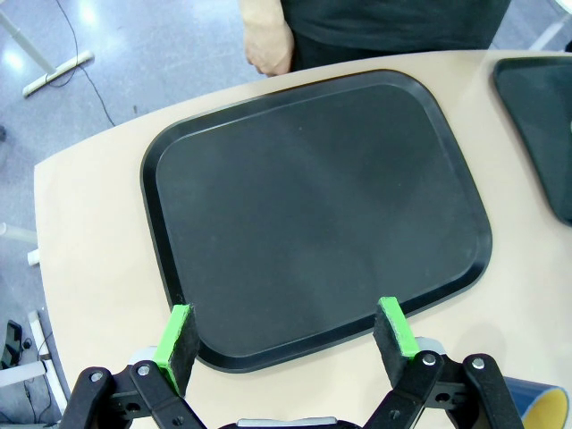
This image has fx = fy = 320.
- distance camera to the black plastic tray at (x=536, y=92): 364mm.
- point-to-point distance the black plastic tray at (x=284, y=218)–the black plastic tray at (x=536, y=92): 439mm.
